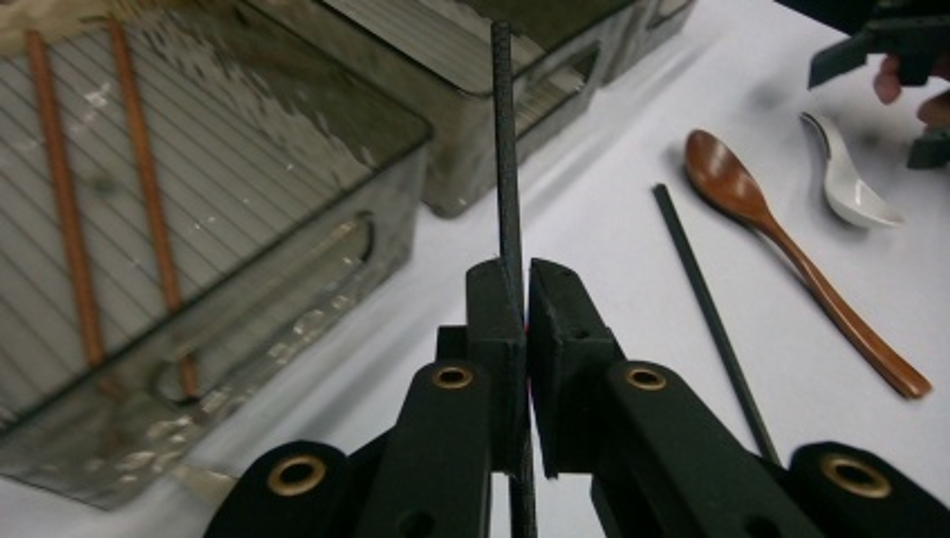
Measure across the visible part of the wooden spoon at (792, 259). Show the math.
Actual span ~ 17.6 cm
Endpoints: (688, 141), (913, 397)
Span in pixels = sqrt((913 - 688)**2 + (397 - 141)**2) = 341 px
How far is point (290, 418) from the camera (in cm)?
18.5
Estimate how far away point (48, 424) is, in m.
0.107
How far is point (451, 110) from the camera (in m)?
0.197
